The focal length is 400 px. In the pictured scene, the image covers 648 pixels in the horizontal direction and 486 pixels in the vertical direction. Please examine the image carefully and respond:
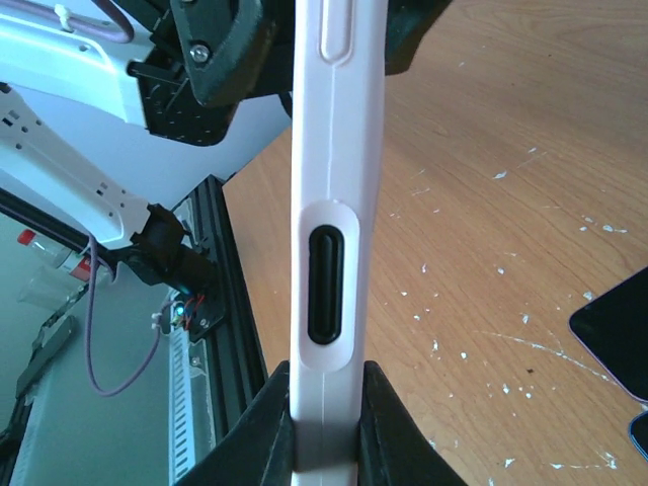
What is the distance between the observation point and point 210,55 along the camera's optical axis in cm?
15.8

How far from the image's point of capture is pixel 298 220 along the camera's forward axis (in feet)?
0.20

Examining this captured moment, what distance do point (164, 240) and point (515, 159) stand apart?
42.4 cm

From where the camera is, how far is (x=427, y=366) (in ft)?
1.09

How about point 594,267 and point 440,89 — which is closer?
point 594,267

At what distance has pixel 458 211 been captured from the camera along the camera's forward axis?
40.2 centimetres

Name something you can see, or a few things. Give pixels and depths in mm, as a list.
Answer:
- phone case (329, 152): 57 mm

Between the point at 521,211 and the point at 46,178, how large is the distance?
1.546 feet

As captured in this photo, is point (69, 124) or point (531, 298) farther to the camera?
point (69, 124)

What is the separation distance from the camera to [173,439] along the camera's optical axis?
1.526ft

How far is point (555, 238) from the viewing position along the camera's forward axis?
328 mm

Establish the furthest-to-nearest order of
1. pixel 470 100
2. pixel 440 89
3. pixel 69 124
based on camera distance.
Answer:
pixel 69 124 > pixel 440 89 > pixel 470 100

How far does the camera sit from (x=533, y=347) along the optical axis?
0.962 ft

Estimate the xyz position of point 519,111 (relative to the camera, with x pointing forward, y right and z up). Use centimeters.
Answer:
(42.4, 21.2, 14.0)

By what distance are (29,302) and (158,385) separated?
1.871 feet

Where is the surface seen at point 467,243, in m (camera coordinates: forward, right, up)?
(0.376, 0.136, -0.002)

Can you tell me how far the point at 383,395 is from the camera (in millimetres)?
72

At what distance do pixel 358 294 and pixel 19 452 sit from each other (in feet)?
2.93
